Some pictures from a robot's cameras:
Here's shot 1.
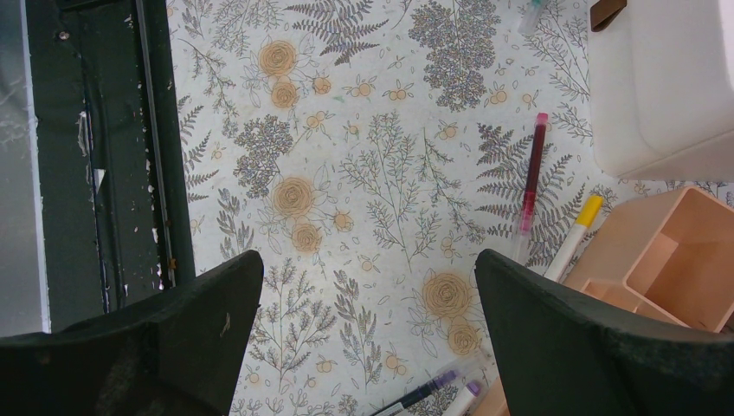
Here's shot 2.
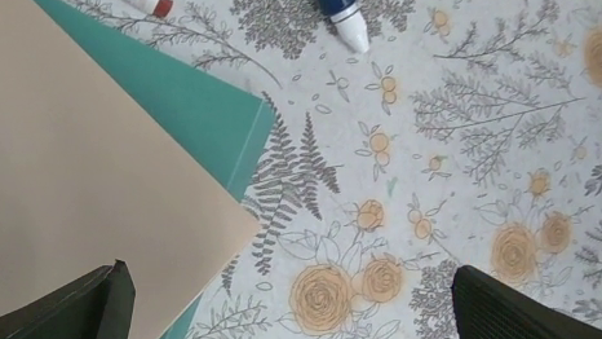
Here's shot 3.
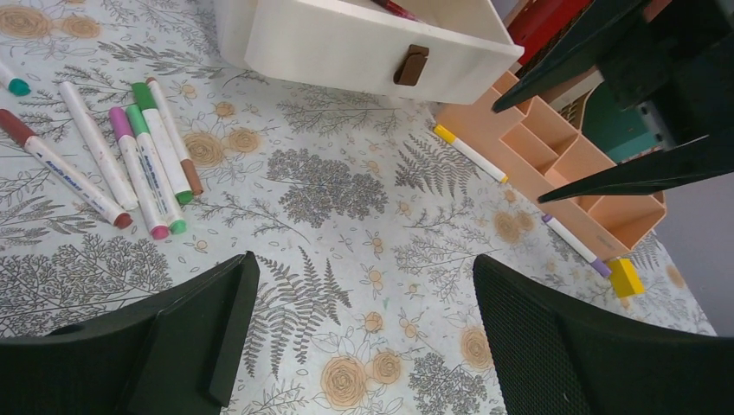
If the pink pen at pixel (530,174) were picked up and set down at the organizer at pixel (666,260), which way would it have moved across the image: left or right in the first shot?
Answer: right
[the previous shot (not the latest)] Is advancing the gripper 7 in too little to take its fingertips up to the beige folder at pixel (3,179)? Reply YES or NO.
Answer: NO
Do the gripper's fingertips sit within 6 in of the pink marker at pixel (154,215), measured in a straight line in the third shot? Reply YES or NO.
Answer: NO
